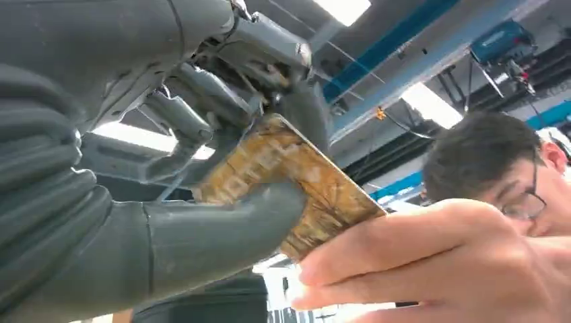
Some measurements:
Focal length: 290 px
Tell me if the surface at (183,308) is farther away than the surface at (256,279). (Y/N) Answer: N
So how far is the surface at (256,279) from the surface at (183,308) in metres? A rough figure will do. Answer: 0.15m
